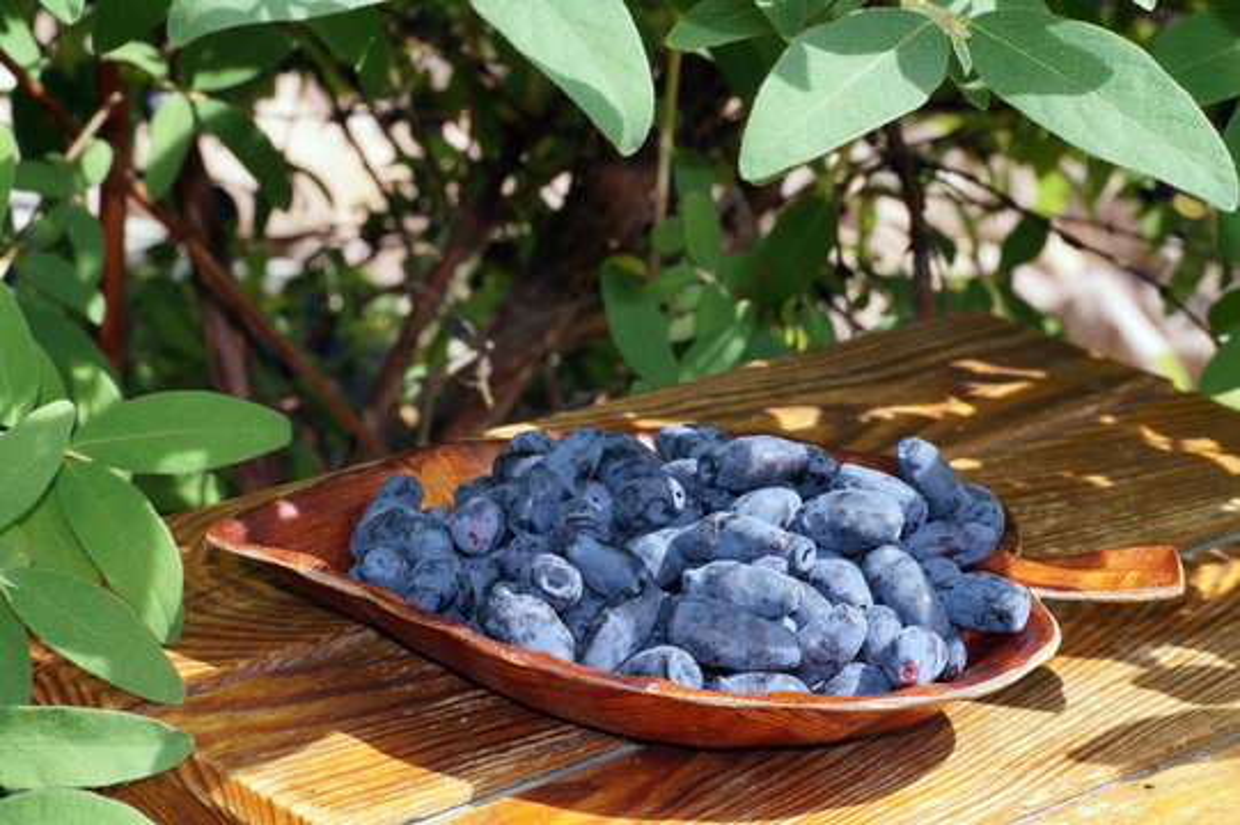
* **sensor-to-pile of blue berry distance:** 19.4 inches
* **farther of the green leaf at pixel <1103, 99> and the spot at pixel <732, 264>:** the spot at pixel <732, 264>
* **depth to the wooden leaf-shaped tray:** 18.0 inches
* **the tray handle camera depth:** 20.7 inches
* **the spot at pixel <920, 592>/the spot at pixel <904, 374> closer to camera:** the spot at pixel <920, 592>
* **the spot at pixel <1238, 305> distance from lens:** 29.0 inches
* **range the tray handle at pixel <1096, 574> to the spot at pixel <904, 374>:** 6.8 inches
